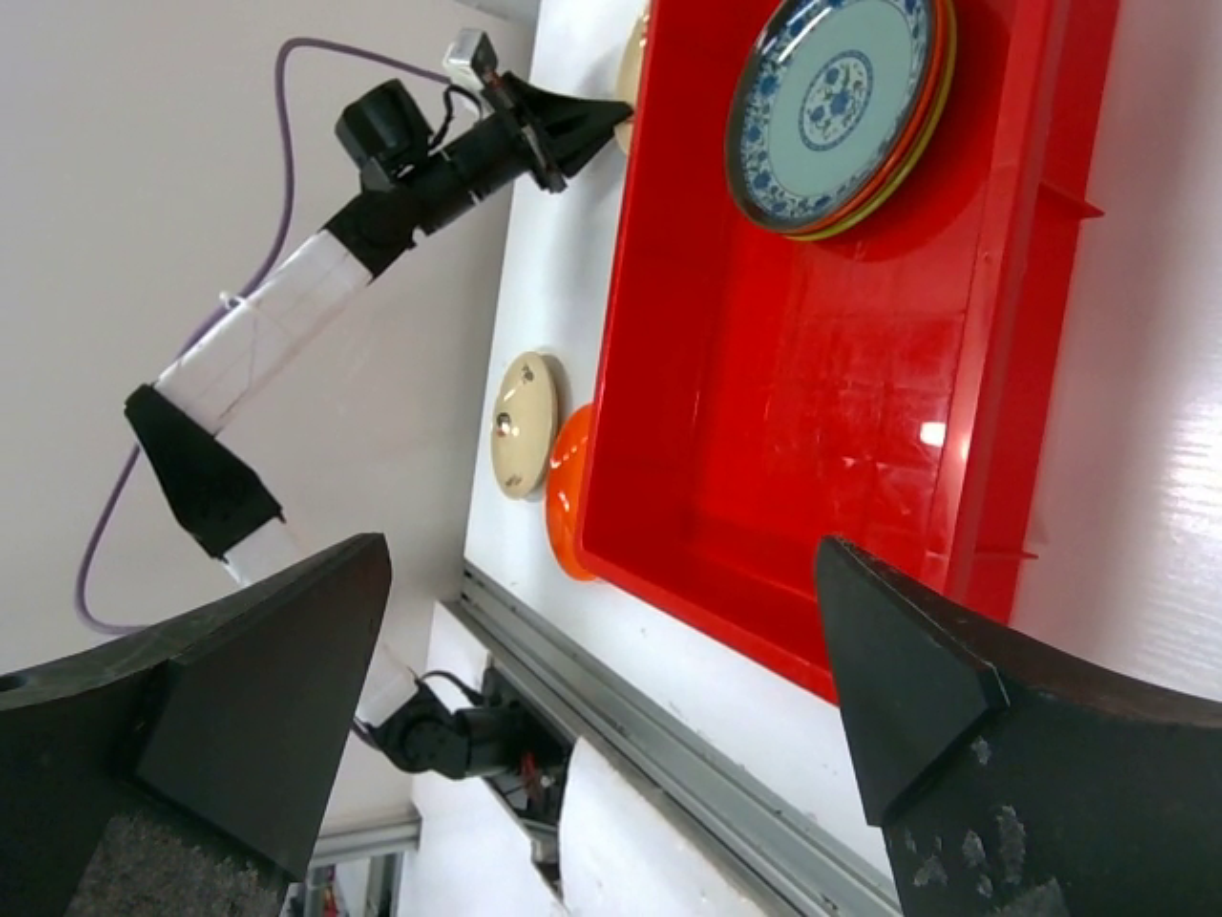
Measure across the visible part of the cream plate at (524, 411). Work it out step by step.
Real size ≈ 15.0 cm
Edges: (524, 354), (524, 497)
Apparent size = 497 − 354 = 143 px
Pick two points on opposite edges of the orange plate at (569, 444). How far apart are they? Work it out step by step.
Real size ≈ 13.8 cm
Edges: (567, 421), (571, 576)
Apparent size = √((571 − 567)² + (576 − 421)²) = 155 px
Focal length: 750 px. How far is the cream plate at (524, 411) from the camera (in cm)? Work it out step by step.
Distance = focal length × real size / apparent size = 750 × 15.0 / 143 = 78.7 cm
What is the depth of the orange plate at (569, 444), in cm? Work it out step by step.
Distance = focal length × real size / apparent size = 750 × 13.8 / 155 = 66.8 cm
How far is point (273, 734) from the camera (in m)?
0.101
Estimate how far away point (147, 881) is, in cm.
7.7
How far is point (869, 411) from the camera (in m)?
0.403
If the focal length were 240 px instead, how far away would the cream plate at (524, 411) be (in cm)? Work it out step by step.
Distance = focal length × real size / apparent size = 240 × 15.0 / 143 = 25.2 cm
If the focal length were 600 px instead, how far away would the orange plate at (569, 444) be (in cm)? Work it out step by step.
Distance = focal length × real size / apparent size = 600 × 13.8 / 155 = 53.4 cm
